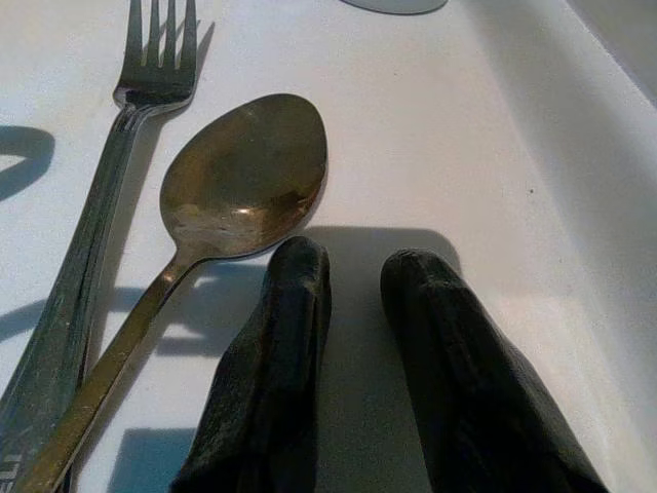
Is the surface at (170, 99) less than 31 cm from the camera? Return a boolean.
True
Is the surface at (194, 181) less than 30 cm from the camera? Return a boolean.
True
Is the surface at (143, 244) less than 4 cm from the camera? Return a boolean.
False
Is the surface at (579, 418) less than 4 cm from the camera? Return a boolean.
False
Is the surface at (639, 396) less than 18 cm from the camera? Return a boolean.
True
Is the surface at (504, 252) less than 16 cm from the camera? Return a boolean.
True
